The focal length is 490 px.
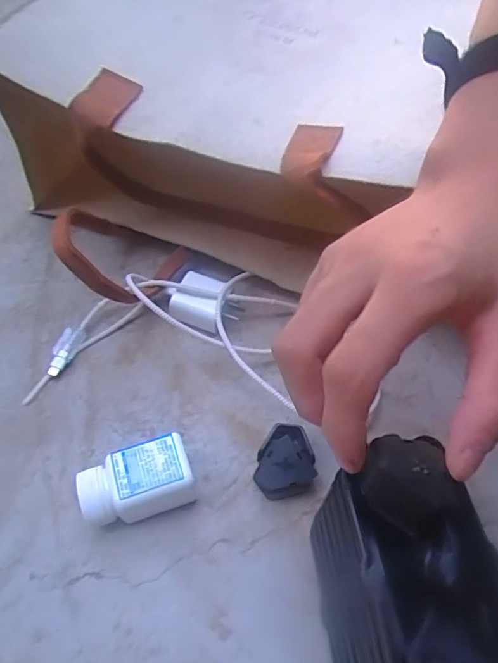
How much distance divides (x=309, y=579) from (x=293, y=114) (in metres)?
0.32

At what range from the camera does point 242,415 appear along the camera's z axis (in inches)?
14.62

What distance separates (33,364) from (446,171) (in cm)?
32.6

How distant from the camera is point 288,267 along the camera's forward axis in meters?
0.45

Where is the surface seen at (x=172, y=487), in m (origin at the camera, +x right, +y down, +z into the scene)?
(-0.047, 0.095, 0.299)

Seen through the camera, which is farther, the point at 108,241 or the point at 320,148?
the point at 108,241

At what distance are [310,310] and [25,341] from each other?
0.30 m

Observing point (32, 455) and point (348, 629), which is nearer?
point (348, 629)

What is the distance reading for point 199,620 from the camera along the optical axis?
0.953 feet

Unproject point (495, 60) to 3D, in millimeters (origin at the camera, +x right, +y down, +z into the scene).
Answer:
(118, -130, 233)

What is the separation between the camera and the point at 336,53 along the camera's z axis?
416 mm

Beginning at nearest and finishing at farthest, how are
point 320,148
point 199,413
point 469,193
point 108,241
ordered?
1. point 469,193
2. point 320,148
3. point 199,413
4. point 108,241

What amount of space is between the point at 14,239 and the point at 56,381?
0.575 feet

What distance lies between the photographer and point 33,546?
0.31 m

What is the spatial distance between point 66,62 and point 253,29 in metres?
0.17

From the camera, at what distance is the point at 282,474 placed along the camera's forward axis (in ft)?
1.07

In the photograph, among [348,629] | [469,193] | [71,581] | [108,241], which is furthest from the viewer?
[108,241]

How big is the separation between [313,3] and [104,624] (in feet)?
1.74

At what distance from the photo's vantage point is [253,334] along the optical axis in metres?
0.42

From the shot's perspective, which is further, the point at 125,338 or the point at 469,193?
the point at 125,338

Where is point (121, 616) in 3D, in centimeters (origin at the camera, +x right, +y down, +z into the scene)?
(-7.6, 16.9, 29.0)

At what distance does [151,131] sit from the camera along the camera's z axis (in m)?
0.36

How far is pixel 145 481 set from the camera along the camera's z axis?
29.8 cm
